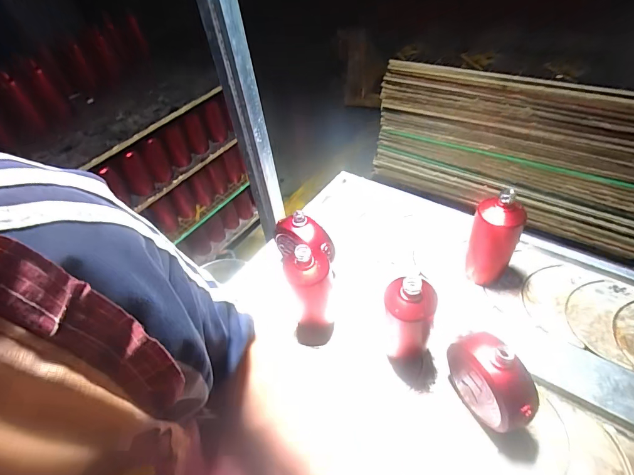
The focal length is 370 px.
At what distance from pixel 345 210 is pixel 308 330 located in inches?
14.65

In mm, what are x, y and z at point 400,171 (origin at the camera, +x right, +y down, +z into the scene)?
(423, -333, 1872)

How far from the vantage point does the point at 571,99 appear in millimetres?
1246

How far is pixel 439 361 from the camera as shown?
2.170 feet

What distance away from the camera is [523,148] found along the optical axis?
4.731 ft

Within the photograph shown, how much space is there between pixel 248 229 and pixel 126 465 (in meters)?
1.67

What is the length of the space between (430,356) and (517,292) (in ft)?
0.78

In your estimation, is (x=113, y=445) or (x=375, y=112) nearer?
(x=113, y=445)

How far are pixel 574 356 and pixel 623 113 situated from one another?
39.37 inches

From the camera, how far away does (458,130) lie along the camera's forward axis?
61.28 inches

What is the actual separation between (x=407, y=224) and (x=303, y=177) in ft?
4.47

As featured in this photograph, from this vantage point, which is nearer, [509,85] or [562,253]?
[562,253]

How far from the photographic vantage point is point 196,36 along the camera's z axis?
4.117 feet

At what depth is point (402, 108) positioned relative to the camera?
1625 millimetres

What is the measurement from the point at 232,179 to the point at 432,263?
1089 mm

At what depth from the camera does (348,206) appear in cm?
97.0

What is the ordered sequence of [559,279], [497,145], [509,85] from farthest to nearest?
[497,145] > [509,85] > [559,279]

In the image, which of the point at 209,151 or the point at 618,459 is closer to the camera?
the point at 618,459

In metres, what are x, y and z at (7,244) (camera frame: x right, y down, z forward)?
(-0.111, 0.002, 0.134)

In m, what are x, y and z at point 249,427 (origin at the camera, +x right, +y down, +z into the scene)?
(-0.068, 0.192, 0.377)

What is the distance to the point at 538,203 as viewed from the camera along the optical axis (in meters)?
1.53

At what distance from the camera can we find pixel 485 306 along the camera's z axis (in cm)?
71.7

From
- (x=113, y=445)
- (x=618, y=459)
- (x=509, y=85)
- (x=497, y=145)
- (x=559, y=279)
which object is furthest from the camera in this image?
(x=497, y=145)
